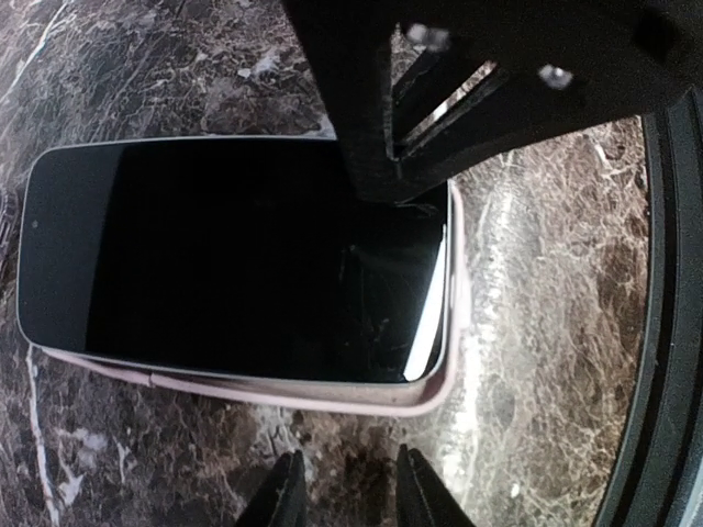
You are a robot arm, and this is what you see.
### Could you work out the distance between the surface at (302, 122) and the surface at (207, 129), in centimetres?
Close to 3.7 cm.

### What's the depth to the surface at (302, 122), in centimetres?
Looks like 12.9 cm.

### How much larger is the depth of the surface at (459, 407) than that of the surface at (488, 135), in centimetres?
Depth difference is 4.4 cm.

